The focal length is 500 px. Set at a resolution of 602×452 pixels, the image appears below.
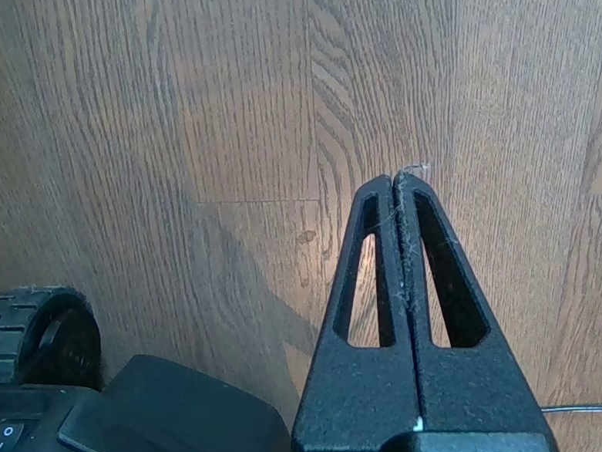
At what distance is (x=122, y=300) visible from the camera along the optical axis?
0.562m

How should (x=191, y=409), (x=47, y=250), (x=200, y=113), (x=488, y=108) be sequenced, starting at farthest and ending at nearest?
(x=47, y=250), (x=191, y=409), (x=200, y=113), (x=488, y=108)

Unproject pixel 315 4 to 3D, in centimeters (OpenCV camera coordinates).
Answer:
(1.2, -18.3, 40.5)

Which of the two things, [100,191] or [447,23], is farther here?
[100,191]

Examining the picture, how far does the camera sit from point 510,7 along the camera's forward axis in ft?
1.257

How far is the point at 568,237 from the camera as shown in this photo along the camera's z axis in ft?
1.508

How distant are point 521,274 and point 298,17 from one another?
0.324 meters

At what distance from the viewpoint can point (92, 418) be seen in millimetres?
370

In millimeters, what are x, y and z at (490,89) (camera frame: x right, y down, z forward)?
(164, -119, 413)

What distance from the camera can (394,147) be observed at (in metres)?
0.448

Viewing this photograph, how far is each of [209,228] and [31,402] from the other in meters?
0.205

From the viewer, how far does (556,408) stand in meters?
0.546

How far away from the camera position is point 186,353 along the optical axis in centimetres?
58.4

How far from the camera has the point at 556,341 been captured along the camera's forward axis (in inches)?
20.08

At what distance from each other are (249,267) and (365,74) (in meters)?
0.228

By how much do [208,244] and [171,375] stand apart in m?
0.140

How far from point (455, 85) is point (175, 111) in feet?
0.828

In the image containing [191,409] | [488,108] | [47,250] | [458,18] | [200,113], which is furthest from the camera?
[47,250]

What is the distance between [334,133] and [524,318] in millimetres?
279

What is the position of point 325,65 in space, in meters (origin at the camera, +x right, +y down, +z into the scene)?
(0.021, -0.139, 0.426)

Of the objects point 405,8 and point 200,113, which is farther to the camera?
point 200,113

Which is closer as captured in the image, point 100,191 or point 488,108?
point 488,108

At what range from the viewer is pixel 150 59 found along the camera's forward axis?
1.457 ft
